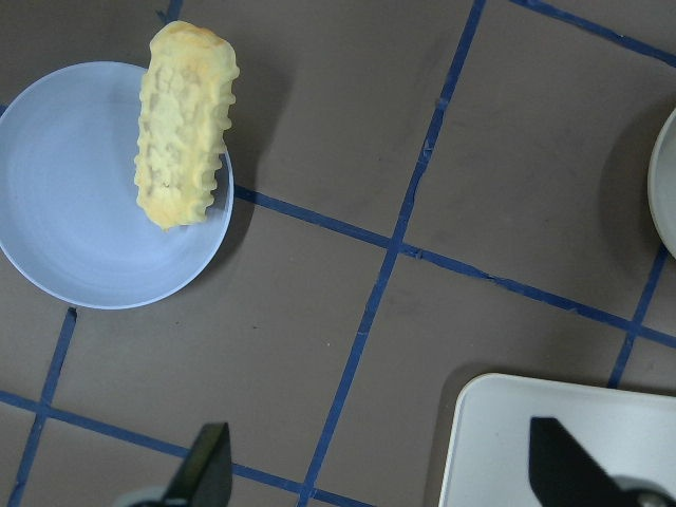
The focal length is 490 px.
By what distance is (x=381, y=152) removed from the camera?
0.429 meters

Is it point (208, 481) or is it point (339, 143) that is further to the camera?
point (339, 143)

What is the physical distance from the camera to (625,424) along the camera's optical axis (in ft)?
1.476

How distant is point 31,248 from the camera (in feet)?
1.349

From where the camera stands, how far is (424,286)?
438mm

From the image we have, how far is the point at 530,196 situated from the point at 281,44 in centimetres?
25.5

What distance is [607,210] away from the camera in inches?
17.38

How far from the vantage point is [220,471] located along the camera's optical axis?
134mm

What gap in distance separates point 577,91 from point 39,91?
454 millimetres

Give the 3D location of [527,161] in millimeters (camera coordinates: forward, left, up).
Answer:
(435, -166, 82)

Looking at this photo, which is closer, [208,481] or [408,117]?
[208,481]

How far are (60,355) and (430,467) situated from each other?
0.345 metres

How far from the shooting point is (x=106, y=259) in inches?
16.68

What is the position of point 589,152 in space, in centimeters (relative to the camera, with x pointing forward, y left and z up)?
(43.7, -22.3, 9.0)

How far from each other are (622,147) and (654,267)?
0.372 feet

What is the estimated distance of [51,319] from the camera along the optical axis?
0.428 m

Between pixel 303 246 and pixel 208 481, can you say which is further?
pixel 303 246
